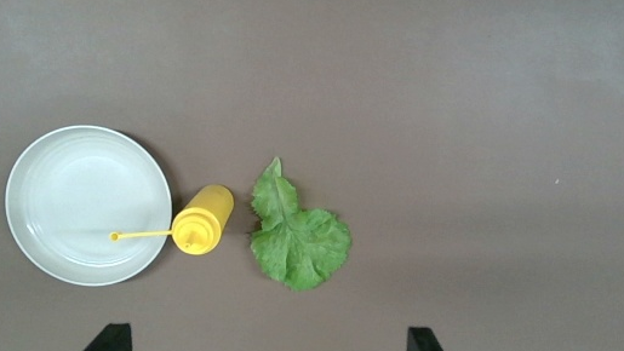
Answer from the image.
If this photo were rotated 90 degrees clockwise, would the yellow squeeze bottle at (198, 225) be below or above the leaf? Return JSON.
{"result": "above"}
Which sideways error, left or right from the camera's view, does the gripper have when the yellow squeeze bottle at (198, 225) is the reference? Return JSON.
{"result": "right"}
